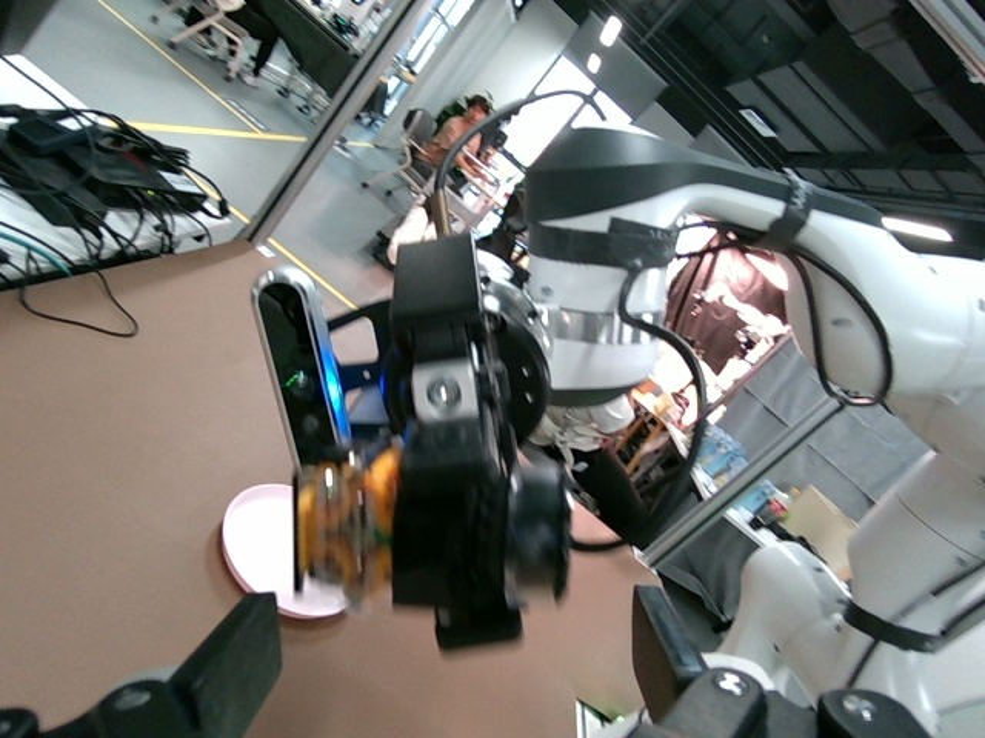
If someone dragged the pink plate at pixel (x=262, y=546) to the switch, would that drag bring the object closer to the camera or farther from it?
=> closer
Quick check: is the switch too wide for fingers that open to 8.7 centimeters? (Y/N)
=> N
